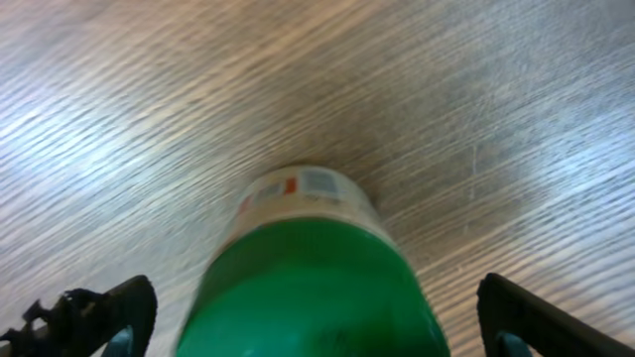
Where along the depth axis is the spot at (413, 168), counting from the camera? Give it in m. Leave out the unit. 0.148
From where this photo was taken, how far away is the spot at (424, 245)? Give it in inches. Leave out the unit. 6.3
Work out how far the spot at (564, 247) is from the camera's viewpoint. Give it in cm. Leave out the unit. 16.6
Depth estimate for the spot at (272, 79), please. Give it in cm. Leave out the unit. 13.4
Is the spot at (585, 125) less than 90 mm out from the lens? No.
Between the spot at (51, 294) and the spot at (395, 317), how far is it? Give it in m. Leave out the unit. 0.177
